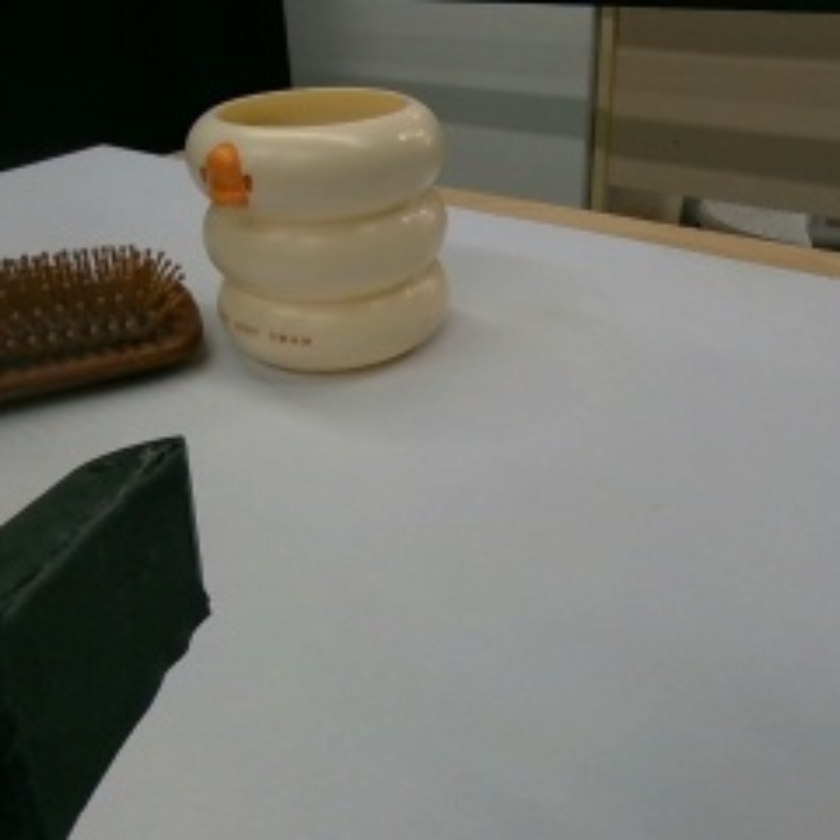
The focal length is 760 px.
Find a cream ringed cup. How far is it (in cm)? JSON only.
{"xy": [320, 225], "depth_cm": 29.0}
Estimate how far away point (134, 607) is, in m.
0.076
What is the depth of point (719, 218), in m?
1.891
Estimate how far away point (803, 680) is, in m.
0.194
